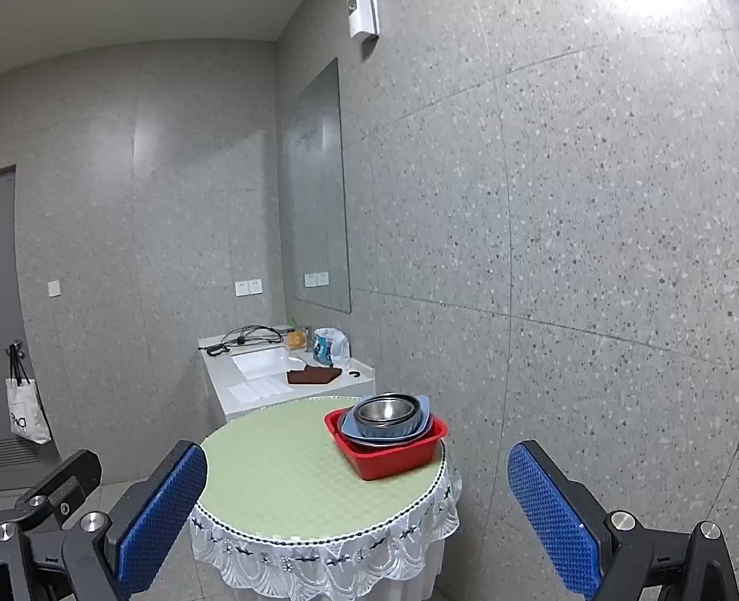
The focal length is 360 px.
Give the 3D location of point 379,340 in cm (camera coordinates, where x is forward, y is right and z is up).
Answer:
(135.1, 3.8, -15.0)

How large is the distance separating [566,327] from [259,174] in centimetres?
203.4

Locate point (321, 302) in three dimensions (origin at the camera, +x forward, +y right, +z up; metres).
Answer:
(1.785, -0.236, -0.007)

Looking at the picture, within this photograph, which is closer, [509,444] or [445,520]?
[445,520]

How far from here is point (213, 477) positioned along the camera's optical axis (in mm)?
637

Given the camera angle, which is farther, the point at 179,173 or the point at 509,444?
the point at 179,173

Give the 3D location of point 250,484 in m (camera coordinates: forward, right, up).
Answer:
(0.623, -0.236, -0.361)

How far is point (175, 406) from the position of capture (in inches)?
77.33

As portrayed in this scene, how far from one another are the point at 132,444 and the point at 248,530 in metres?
1.927

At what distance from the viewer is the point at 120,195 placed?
67.69 inches

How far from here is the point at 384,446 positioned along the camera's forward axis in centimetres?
64.5

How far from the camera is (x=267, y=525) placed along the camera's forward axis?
20.08 inches

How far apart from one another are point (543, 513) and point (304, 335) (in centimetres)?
187.7

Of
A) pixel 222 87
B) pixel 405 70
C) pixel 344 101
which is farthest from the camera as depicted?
pixel 222 87

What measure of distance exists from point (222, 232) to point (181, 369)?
0.881 m

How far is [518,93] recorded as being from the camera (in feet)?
2.274

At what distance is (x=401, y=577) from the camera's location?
1.685 feet

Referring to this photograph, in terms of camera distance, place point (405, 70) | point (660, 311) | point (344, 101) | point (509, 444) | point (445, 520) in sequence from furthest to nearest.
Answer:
1. point (344, 101)
2. point (405, 70)
3. point (509, 444)
4. point (445, 520)
5. point (660, 311)

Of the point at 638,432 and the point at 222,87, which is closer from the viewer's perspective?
the point at 638,432

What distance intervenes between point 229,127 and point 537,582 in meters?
2.696

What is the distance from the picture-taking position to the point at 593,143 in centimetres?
56.6

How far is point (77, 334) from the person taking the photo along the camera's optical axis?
1.622 meters

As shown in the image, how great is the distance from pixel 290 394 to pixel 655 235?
1.215 m
